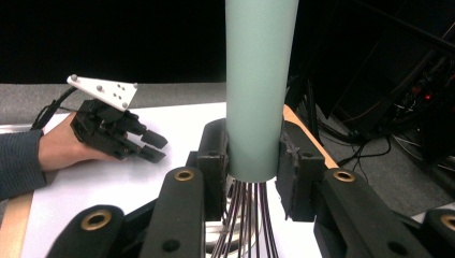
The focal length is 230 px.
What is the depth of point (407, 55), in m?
1.14
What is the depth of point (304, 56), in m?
1.40
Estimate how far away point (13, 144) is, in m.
0.31
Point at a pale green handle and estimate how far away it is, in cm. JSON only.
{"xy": [260, 18], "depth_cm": 7.5}
